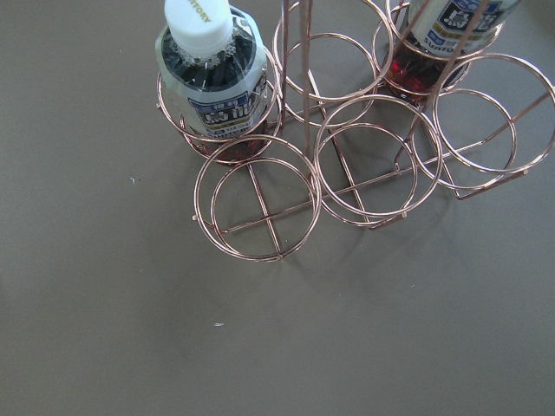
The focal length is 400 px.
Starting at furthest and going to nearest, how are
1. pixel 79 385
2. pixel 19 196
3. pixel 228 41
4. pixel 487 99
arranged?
pixel 19 196, pixel 79 385, pixel 487 99, pixel 228 41

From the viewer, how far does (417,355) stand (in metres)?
0.362

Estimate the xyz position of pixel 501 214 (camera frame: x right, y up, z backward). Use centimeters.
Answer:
(21.0, -0.4, -37.9)

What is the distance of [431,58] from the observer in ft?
0.964

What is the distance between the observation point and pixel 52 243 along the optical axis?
0.389 meters

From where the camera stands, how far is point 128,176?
0.396 m

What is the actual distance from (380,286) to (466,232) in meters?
0.095

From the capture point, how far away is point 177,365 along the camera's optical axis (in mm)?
368

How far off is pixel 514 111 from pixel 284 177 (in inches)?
9.25

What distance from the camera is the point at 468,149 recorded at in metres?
0.390

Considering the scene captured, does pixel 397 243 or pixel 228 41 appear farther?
pixel 397 243

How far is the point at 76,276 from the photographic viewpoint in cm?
38.3

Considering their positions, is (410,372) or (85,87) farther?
(85,87)

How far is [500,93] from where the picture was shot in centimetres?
39.7

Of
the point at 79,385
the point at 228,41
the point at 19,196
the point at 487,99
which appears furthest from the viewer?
the point at 19,196

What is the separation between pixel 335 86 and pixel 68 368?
0.370 meters

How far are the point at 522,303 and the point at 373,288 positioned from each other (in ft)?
0.443

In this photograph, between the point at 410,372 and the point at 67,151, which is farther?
the point at 67,151

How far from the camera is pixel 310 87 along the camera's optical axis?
0.403 m

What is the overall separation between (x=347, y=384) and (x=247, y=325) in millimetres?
103

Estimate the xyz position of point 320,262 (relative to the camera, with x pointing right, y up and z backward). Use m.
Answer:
(0.040, -0.049, -0.378)

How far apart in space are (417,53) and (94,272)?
0.336m

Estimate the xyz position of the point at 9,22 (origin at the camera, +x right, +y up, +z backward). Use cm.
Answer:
(-28.6, 20.1, -42.6)
